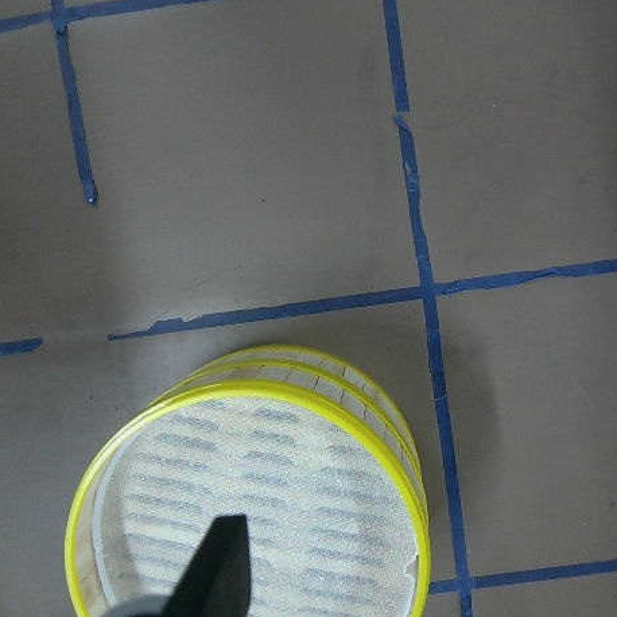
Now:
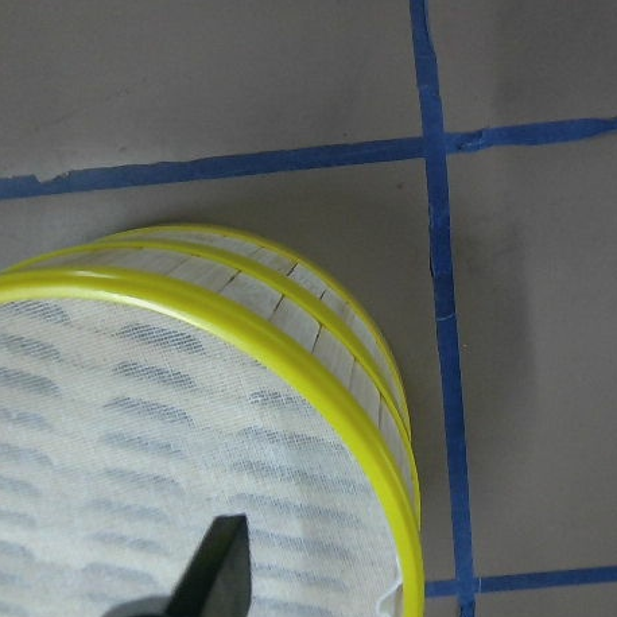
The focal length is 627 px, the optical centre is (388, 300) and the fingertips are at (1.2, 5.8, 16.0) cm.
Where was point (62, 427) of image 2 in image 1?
[218, 470]
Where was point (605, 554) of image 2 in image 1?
[557, 558]
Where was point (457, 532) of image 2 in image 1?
[456, 544]
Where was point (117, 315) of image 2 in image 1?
[253, 404]
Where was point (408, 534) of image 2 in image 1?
[422, 527]
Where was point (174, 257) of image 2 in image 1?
[284, 371]
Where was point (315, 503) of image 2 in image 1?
[365, 511]
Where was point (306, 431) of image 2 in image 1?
[359, 468]
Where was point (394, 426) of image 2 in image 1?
[410, 465]
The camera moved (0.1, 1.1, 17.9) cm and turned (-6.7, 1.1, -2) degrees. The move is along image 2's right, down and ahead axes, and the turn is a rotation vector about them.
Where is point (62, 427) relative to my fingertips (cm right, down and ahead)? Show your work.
Match in image 1: (218, 470)
Lens distortion: small
Corrected for the turn = (218, 470) rotated by (6.7, -1.1, 2) degrees = (205, 388)
Disparity in x = 205 - 62 = 143 px
Pixels from centre = 205 - 388 = -183 px
Depth = (focal length * move right - pixels from centre * move ahead) / disparity = (627 * 0.1 - (-183) * 17.9) / 143 = (62.7 - (-3275.7)) / 143 = 3338.4 / 143 = 23.3 cm
Right of the camera = (x - centre x) * depth / focal length = (62 - 388) * 23.3 / 627 = -12.1 cm
Down from the camera = (y - centre y) * depth / focal length = (427 - 300) * 23.3 / 627 = 4.7 cm
From the fingertips = (right, down, depth) - fingertips = (-12.1, 4.7, 23.3) - (1.2, 5.8, 16.0) = (-13.3, -1.1, 7.3) cm
Would closing now pinch that exact spot? no
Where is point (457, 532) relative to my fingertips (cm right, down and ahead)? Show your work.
Match in image 1: (456, 544)
Lens distortion: small
Corrected for the turn = (456, 544) rotated by (6.7, -1.1, 2) degrees = (435, 464)
Disparity in y = 464 - 532 = -68 px
Pixels from centre = 464 - 300 = 164 px
Depth = (focal length * move down - pixels from centre * move ahead) / disparity = (627 * 1.1 - 164 * 17.9) / (-68) = (689.7 - 2935.6) / (-68) = -2245.9 / (-68) = 33.0 cm
Right of the camera = (x - centre x) * depth / focal length = (457 - 388) * 33.0 / 627 = 3.6 cm
Down from the camera = (y - centre y) * depth / focal length = (532 - 300) * 33.0 / 627 = 12.2 cm
From the fingertips = (right, down, depth) - fingertips = (3.6, 12.2, 33.0) - (1.2, 5.8, 16.0) = (2.4, 6.4, 17.0) cm
Would closing now pinch that exact spot? no
